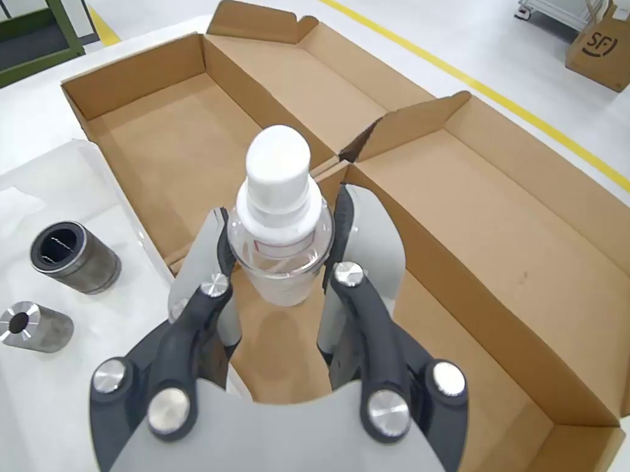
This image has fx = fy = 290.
the dark metal sleeve at [75, 259] maximum length (cm):
8.2
the dark metal sleeve at [75, 259] breadth (cm):
5.4
which farther the white cap at [277, 186] or the smaller silver cylinder at [35, 327]:
smaller silver cylinder
the dark metal sleeve at [75, 259] distance from viewpoint (cm):
24.7
